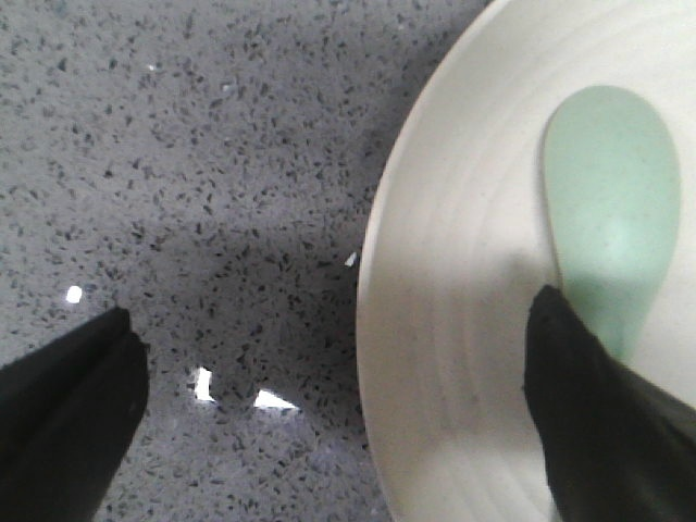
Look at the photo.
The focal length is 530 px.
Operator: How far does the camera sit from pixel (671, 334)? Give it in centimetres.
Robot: Estimated at 15.4 cm.
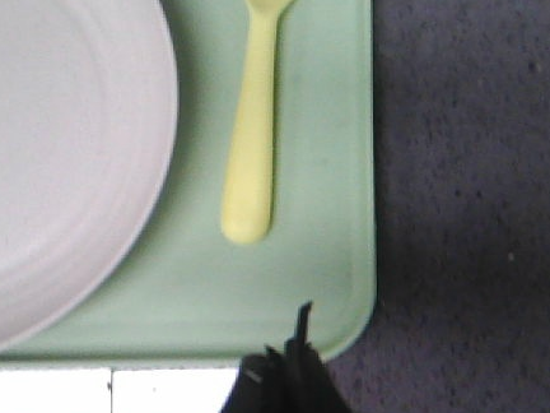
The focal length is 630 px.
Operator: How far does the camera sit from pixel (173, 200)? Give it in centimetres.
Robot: Estimated at 28.2 cm.
